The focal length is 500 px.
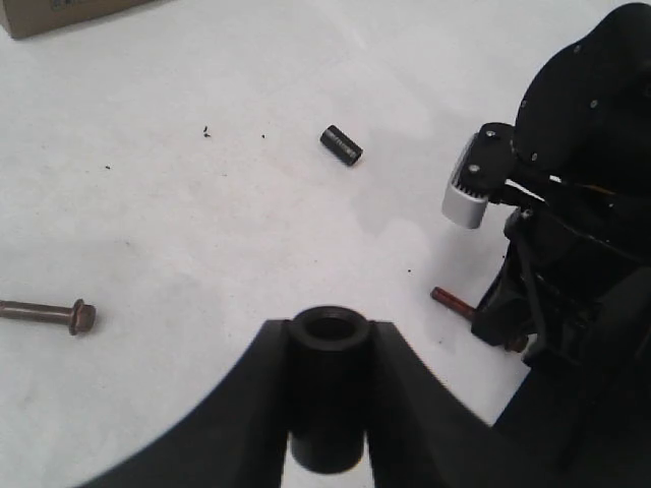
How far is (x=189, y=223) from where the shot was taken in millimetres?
335

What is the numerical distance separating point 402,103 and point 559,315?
0.850ft

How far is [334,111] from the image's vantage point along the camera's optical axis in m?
0.429

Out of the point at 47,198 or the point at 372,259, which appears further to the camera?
the point at 372,259

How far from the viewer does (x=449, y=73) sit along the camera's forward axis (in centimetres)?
50.4

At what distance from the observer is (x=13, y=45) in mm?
363

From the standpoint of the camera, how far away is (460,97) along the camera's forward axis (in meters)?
0.490

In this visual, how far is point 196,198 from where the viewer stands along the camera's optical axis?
1.133ft

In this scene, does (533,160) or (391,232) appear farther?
(391,232)

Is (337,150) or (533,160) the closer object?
(533,160)

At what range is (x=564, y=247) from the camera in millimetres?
242

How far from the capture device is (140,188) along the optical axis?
13.25 inches

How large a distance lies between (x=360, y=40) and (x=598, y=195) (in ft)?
1.051

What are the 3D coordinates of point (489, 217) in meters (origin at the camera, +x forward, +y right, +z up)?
(0.421, 0.137, 0.004)

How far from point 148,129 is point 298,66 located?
0.150 metres

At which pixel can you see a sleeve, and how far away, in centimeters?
(327, 407), 10.4 centimeters

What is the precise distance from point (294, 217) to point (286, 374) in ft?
0.864

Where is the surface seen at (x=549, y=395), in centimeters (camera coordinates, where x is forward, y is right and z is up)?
(34.7, 15.3, -11.9)
